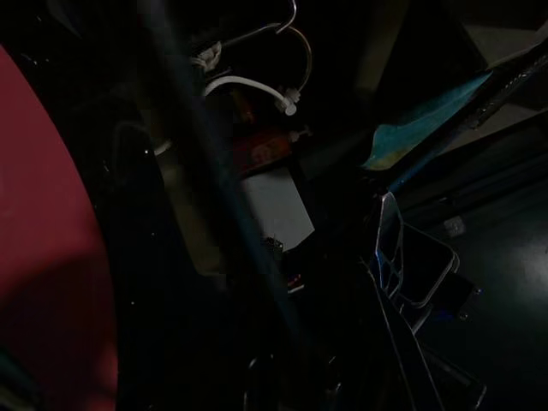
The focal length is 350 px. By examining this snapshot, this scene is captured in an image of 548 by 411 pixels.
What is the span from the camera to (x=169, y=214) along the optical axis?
0.152m

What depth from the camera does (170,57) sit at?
0.058 m

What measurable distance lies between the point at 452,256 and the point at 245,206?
0.195 metres

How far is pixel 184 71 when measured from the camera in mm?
62

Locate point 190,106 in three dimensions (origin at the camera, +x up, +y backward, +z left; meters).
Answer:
(0.017, -0.060, 0.015)

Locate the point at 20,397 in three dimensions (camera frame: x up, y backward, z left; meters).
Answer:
(-0.042, -0.075, 0.056)

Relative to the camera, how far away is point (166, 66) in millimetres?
57

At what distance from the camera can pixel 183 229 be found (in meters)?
0.152

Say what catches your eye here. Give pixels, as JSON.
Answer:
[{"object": "plate", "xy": [52, 258]}]

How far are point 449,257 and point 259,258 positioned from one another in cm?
19.0

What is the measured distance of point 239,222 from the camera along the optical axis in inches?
2.58

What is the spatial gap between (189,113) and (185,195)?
0.314ft

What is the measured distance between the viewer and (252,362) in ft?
0.217

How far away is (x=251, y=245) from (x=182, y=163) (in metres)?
0.020

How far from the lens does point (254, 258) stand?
6.8 cm
